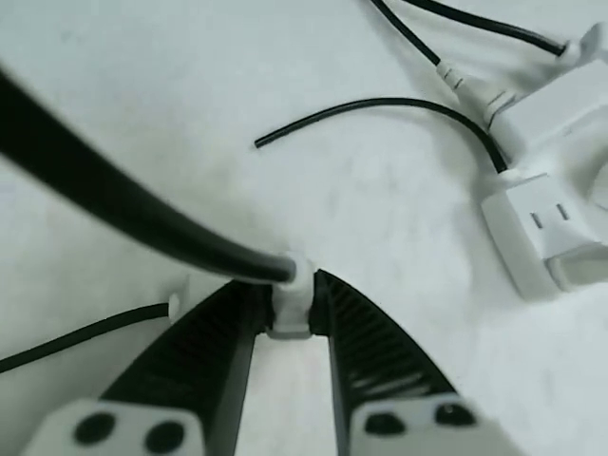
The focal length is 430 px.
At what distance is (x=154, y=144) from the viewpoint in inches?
7.80

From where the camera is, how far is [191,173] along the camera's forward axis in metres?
0.194

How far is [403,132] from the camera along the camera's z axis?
20.3 cm

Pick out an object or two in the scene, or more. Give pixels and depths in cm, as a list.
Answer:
- outlet socket [547,228]: 16.9 cm
- plug [288,312]: 12.4 cm

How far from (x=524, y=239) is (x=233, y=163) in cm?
12.5

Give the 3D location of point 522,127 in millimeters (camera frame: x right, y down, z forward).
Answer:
(90, -38, 175)

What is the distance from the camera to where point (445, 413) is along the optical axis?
76mm

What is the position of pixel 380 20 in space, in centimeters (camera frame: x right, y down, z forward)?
(4.2, -10.4, 22.5)

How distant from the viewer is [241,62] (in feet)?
0.703

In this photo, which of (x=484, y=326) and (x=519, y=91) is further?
(x=519, y=91)

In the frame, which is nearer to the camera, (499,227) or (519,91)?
(499,227)

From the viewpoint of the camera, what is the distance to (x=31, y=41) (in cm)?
21.7

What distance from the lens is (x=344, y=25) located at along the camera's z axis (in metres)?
0.223

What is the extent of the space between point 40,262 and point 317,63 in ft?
0.507

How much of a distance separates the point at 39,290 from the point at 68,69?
4.26 inches

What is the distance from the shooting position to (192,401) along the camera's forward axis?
0.081 metres

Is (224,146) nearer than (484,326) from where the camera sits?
No

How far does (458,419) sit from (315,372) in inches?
3.89
